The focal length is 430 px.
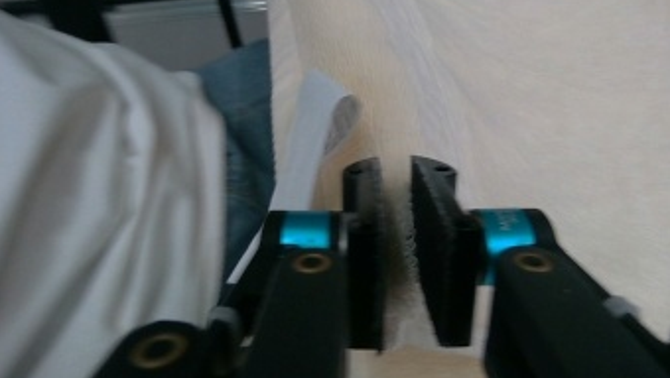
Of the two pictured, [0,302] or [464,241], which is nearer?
[464,241]

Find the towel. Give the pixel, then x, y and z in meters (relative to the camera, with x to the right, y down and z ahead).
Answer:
[544, 91], at (0.140, -0.065, 0.278)

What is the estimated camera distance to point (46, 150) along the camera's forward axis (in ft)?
0.818

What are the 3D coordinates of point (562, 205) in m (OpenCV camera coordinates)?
(0.128, 0.009, 0.236)

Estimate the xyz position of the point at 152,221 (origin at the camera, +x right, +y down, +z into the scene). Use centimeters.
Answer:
(-11.7, 2.1, 28.0)

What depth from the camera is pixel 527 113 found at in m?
0.269

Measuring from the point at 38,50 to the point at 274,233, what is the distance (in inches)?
11.46

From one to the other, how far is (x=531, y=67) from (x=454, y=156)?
0.103 meters

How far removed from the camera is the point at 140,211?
27.5cm

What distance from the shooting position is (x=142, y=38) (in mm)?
1359

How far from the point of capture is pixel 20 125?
0.243 m

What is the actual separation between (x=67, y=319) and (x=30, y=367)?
0.027 meters

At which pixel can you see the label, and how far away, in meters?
(322,128), 0.161 meters

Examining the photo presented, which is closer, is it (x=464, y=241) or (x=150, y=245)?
(x=464, y=241)

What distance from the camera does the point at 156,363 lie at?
5.4 centimetres

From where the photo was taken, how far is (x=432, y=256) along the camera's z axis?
8.9cm

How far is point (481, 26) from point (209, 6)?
1.318m

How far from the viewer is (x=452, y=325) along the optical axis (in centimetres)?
8.4

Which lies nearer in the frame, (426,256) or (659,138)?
(426,256)
